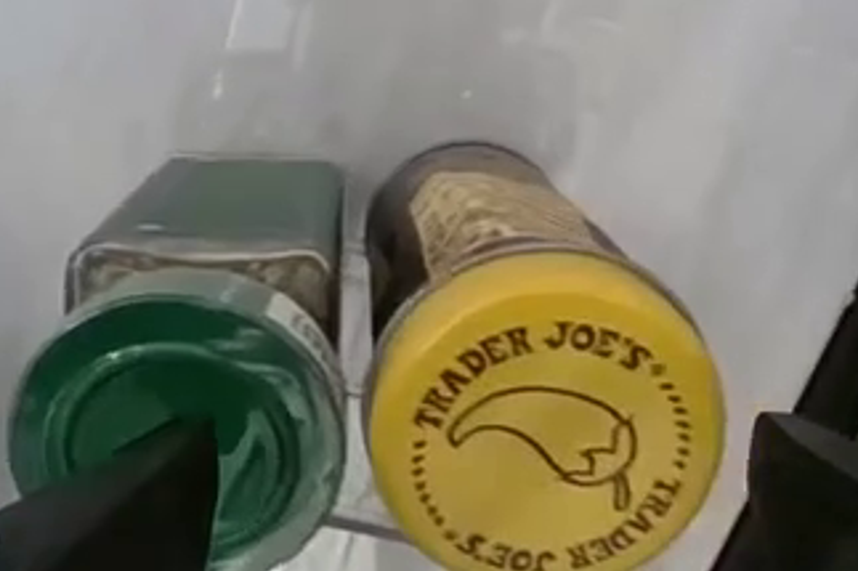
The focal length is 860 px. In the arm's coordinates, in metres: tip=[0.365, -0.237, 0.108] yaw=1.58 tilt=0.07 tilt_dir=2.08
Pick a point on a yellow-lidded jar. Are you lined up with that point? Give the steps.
Yellow-lidded jar: pixel (540, 412)
Where the gripper would land: (488, 436)
Offset right in the image ≈ 0.007 m
Offset up in the image ≈ 0.004 m
Image right, in the arm's axes = (cos(yaw), sin(yaw)) = (cos(1.58), sin(1.58)) = (-0.009, 1.000)
Image up, in the arm's axes = (-sin(yaw), cos(yaw)) = (-1.000, -0.009)
Move = offset right × image right + offset up × image up = 0.007 × (-0.009, 1.000) + 0.004 × (-1.000, -0.009) = (-0.004, 0.007) m
Target = tip + move = (0.365, -0.237) + (-0.004, 0.007) = (0.361, -0.230) m
Distance to move = √((-0.004)² + 0.007²) = 0.008 m
Lined up (within 0.02 m)? 0.008 < 0.02, so yes
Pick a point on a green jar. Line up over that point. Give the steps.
Green jar: pixel (184, 365)
Where the gripper would land: (488, 436)
Offset right in the image ≈ -0.039 m
Offset up in the image ≈ 0.012 m
Image right, in the arm's axes = (cos(yaw), sin(yaw)) = (cos(1.58), sin(1.58)) = (-0.009, 1.000)
Image up, in the arm's axes = (-sin(yaw), cos(yaw)) = (-1.000, -0.009)
Move = offset right × image right + offset up × image up = -0.039 × (-0.009, 1.000) + 0.012 × (-1.000, -0.009) = (-0.012, -0.039) m
Target = tip + move = (0.365, -0.237) + (-0.012, -0.039) = (0.353, -0.276) m
Distance to move = √((-0.012)² + (-0.039)²) = 0.041 m
Lined up already (within 0.02 m)? 0.041 ≥ 0.02, so no
